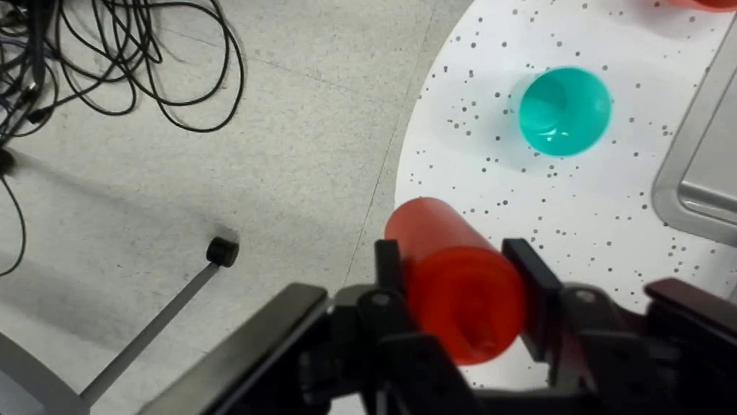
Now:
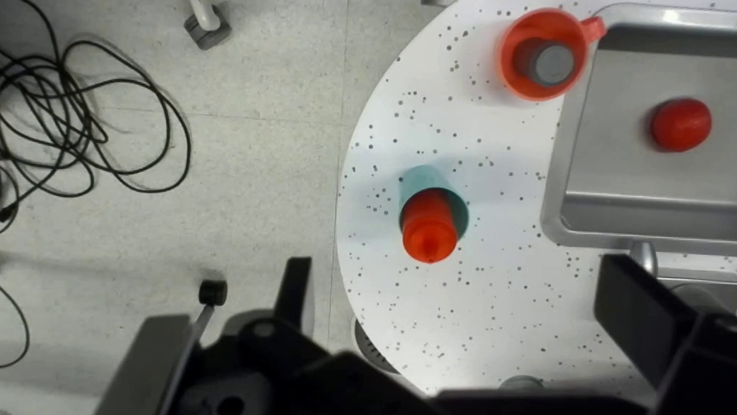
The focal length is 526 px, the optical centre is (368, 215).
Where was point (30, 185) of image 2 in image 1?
[71, 92]
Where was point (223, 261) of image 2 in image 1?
[241, 221]
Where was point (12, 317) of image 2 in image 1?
[13, 226]
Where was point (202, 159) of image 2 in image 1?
[250, 108]
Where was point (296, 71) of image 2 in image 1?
[372, 39]
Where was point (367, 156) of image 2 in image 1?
[466, 56]
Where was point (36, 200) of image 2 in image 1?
[73, 109]
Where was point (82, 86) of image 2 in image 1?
[151, 2]
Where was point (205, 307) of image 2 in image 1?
[209, 264]
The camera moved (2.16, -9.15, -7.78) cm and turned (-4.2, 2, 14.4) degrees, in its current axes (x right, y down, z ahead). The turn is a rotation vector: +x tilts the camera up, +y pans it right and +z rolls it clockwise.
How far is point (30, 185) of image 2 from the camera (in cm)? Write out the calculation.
Match in image 1: (71, 92)
Lens distortion: small
Corrected for the turn = (71, 92) rotated by (4.2, -2, -14.4) degrees = (15, 132)
Parallax in y = 132 - 185 = -53 px
Pixels from centre = 132 - 215 = -83 px
Depth = (focal length * move down - pixels from centre * move ahead) / parallax = (526 * (-9.15) - (-83) * (-7.78)) / (-53) = (-4812.9 - 645.74) / (-53) = -5458.64 / (-53) = 103.0 cm
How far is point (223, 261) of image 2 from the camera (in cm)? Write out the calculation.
Match in image 1: (241, 221)
Lens distortion: small
Corrected for the turn = (241, 221) rotated by (4.2, -2, -14.4) degrees = (222, 217)
Parallax in y = 217 - 261 = -44 px
Pixels from centre = 217 - 215 = 2 px
Depth = (focal length * move down - pixels from centre * move ahead) / parallax = (526 * (-9.15) - 2 * (-7.78)) / (-44) = (-4812.9 - (-15.56)) / (-44) = -4797.34 / (-44) = 109.0 cm
